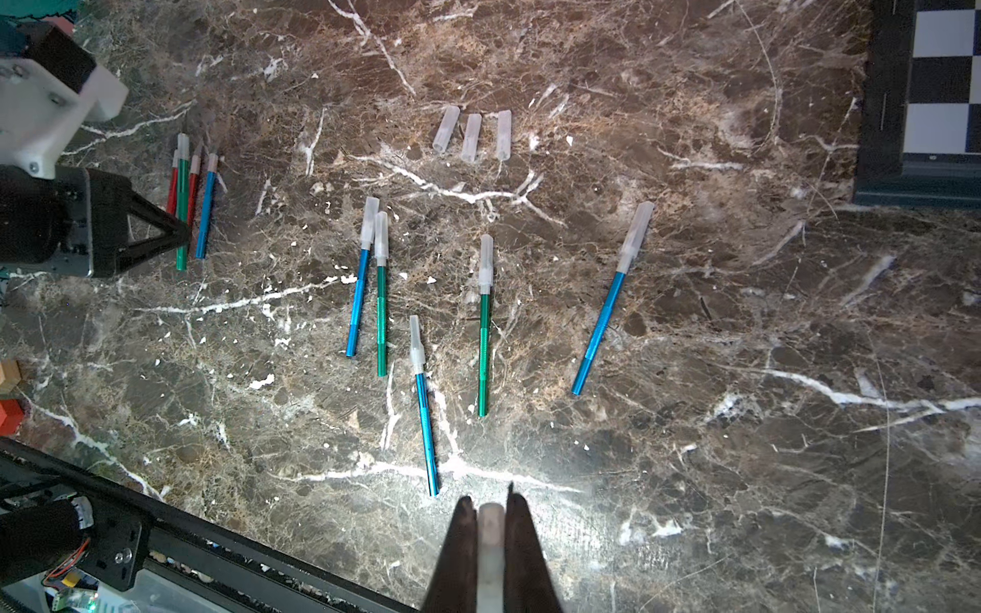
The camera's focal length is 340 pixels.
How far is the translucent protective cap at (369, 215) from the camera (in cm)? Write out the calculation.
True size ≈ 4.7 cm
Edge pixels: (364, 249), (373, 197)
Size in pixels = √((373 - 364)² + (249 - 197)²) = 53 px
Distance = focal length × true size / size in pixels = 340 × 4.7 / 53 = 30.2 cm
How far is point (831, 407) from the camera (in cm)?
22.7
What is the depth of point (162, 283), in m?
0.401
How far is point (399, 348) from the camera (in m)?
0.313
